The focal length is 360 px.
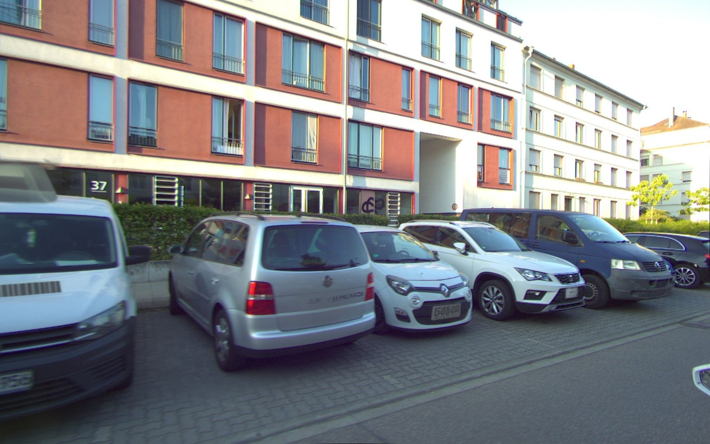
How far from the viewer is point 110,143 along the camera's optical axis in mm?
13753

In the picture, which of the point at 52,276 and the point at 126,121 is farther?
the point at 126,121

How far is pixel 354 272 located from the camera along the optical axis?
407 centimetres

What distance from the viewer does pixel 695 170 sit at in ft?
176

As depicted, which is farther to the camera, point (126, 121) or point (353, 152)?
point (353, 152)

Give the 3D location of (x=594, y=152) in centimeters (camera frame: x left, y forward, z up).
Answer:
(-2150, 3304, 629)

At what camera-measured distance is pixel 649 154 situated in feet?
191

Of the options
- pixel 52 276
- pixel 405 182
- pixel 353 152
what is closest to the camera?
pixel 52 276

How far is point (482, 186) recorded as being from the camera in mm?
24282

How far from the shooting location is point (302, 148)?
17826 millimetres

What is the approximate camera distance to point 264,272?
11.3 feet

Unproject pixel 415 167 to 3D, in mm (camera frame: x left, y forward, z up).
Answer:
(-3353, 21308, 3222)

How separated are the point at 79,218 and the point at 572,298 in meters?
7.23

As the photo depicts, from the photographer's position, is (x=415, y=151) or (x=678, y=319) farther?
(x=415, y=151)

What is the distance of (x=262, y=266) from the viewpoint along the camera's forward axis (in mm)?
3497

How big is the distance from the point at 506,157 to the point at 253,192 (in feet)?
57.8

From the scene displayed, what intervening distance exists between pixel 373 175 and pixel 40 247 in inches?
645

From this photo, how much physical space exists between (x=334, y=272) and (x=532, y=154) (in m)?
28.0

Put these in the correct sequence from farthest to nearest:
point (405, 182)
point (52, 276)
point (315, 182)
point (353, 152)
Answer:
point (405, 182), point (353, 152), point (315, 182), point (52, 276)

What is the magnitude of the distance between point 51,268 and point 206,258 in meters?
1.48

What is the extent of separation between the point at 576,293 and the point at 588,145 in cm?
3228

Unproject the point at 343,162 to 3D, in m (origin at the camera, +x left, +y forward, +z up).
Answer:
(0.73, 18.84, 3.09)

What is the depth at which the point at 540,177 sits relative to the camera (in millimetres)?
27949
